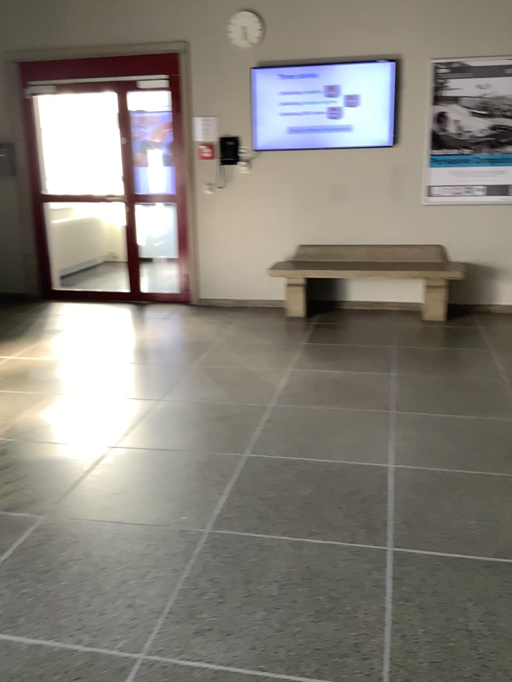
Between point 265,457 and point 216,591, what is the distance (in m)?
1.02

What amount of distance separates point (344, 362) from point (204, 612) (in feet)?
8.84

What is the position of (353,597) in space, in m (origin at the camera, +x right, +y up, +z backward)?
(0.32, -0.83, -2.13)

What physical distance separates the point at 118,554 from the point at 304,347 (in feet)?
9.19

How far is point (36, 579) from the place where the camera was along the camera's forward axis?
7.45ft

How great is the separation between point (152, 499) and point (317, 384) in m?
1.65

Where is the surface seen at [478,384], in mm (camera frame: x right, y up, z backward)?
(1383, -268, -4076)

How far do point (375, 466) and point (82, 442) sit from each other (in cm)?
148

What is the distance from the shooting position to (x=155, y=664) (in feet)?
6.14

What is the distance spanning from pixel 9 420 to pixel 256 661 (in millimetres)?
2317

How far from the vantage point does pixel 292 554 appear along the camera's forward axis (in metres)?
2.37

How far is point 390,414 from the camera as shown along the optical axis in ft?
11.9

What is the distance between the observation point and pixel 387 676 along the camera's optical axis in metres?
1.81

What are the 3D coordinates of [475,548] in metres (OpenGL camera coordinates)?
(0.79, -0.75, -2.38)

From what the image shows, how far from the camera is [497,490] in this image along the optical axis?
2.79 m

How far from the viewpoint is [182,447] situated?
3.27 meters

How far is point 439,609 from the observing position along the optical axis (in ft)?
6.79

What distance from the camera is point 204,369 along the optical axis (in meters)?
4.52
